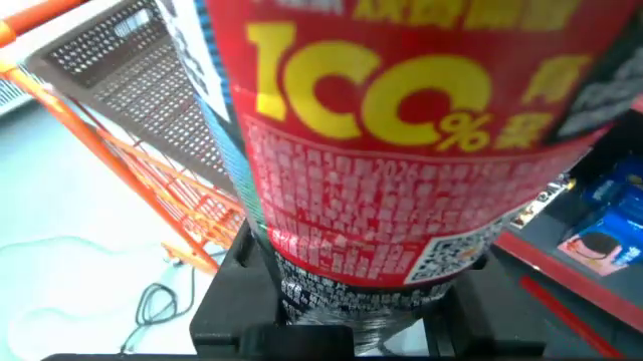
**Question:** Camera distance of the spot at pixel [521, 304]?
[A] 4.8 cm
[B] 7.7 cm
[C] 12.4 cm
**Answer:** B

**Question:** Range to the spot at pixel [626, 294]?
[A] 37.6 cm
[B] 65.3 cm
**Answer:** B

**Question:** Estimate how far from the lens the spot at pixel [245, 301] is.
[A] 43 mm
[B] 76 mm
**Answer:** B

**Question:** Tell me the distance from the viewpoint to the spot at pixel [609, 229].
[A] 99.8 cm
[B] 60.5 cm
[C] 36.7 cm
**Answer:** B

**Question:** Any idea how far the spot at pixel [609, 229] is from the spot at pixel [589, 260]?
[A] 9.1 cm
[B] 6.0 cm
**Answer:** A

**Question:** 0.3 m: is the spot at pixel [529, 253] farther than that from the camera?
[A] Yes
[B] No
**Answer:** A

